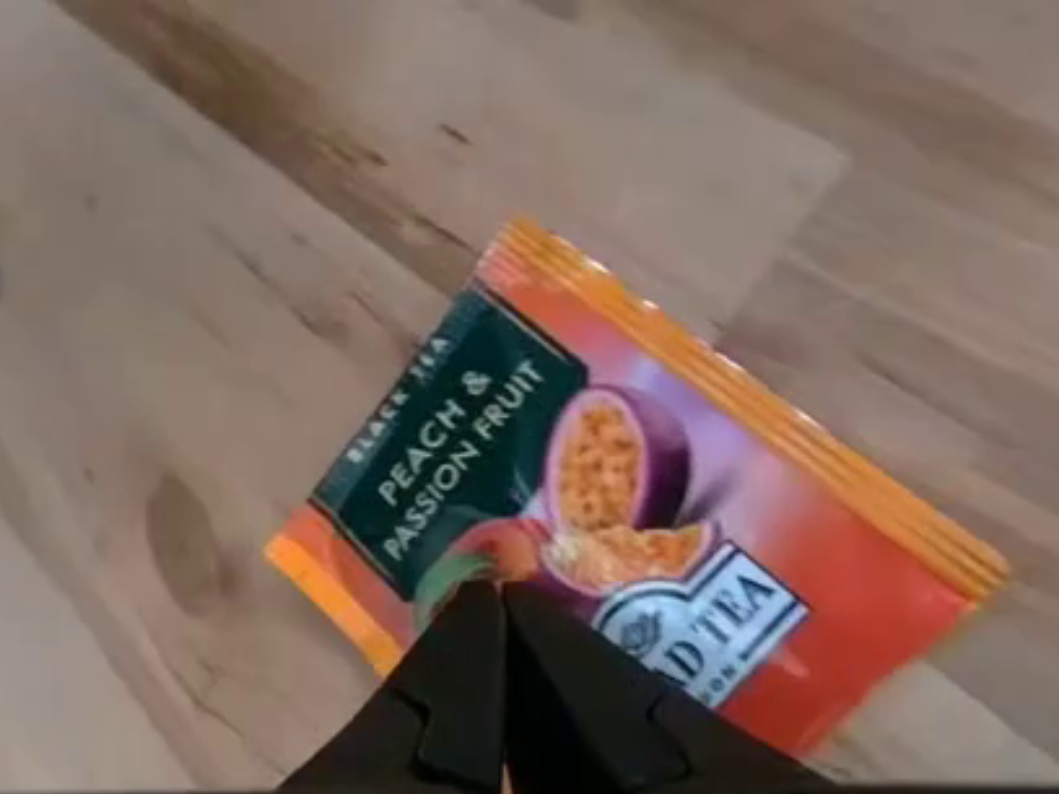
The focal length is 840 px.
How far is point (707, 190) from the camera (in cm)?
11.1
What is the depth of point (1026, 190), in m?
0.092
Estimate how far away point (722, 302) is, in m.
0.108
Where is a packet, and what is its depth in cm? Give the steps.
Pixel: (574, 457)
Edges: (387, 394), (837, 719)
Apparent span = sqrt((837 - 387)^2 + (719 - 394)^2) = 555 px
Real span: about 7.5 cm
Distance = focal length * real span / apparent span = 840 * 7.5 / 555 = 11.4 cm
